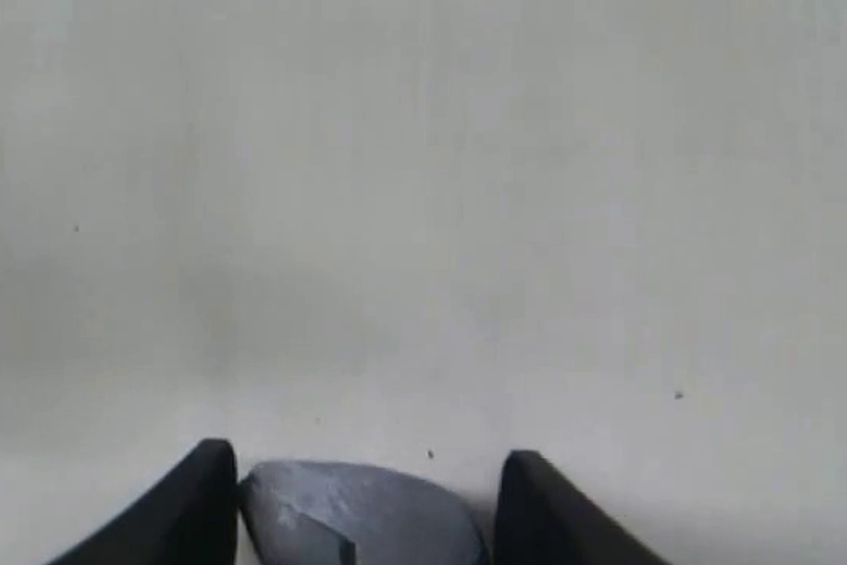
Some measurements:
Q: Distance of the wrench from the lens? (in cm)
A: 11.0
